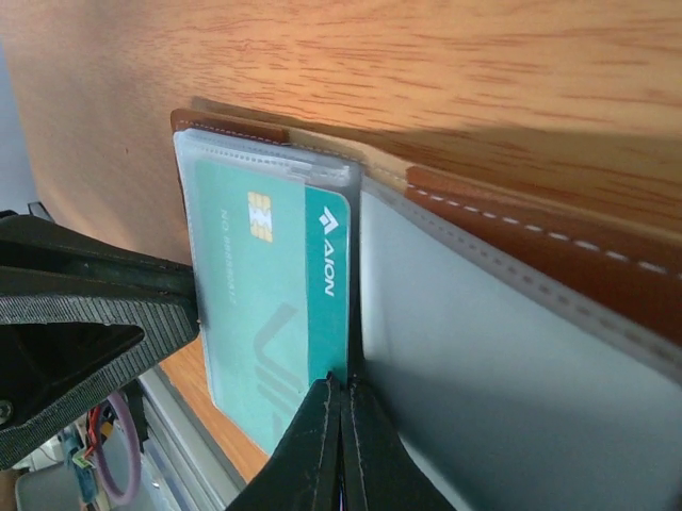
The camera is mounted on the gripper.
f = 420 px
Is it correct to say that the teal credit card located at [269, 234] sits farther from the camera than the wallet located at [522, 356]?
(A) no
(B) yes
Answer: (B)
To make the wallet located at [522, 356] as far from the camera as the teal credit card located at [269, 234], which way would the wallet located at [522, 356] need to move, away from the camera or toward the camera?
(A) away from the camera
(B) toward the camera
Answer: (A)
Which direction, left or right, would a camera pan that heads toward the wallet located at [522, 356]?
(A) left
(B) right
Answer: (B)
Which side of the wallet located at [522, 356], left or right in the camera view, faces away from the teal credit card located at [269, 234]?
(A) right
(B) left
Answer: (A)
